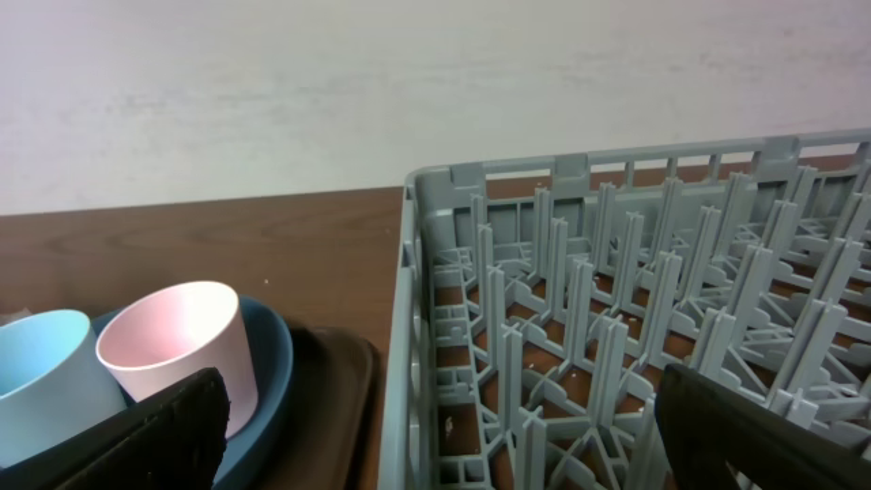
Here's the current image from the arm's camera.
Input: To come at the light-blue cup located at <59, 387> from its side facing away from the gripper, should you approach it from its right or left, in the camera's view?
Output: left
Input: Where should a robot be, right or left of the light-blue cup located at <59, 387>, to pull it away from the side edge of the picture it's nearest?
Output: right
